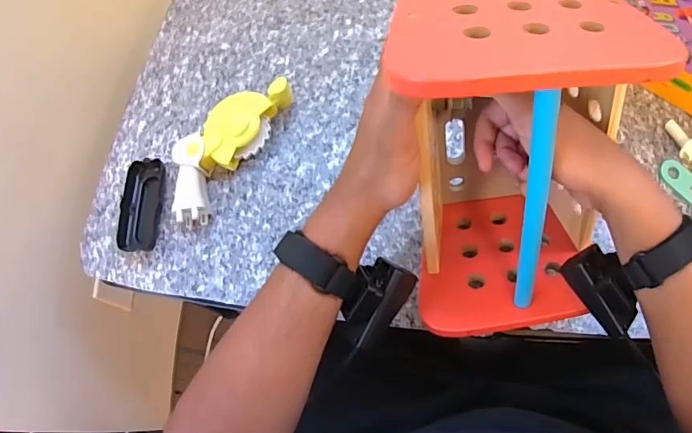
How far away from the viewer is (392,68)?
0.24 m

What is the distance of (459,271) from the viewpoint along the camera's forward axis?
0.42m

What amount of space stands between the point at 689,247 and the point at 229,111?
1.518ft

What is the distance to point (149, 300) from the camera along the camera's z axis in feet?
2.83

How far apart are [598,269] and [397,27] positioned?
217 mm

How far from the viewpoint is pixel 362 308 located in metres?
0.35

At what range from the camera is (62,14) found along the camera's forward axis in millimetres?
794

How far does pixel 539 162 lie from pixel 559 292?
16.8 centimetres

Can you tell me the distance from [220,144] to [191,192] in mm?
61

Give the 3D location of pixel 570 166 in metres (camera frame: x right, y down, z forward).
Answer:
(0.140, -0.031, 0.284)

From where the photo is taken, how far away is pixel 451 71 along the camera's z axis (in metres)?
0.23

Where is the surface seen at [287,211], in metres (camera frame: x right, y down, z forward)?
(-0.062, -0.005, 0.518)

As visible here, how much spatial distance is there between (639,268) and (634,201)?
4.6cm

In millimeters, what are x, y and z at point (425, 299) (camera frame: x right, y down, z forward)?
(66, 70, 407)

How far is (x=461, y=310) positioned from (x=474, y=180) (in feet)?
0.44

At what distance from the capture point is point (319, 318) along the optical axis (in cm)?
34.0

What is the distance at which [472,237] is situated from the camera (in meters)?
0.44

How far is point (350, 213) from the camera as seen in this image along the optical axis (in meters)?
0.33
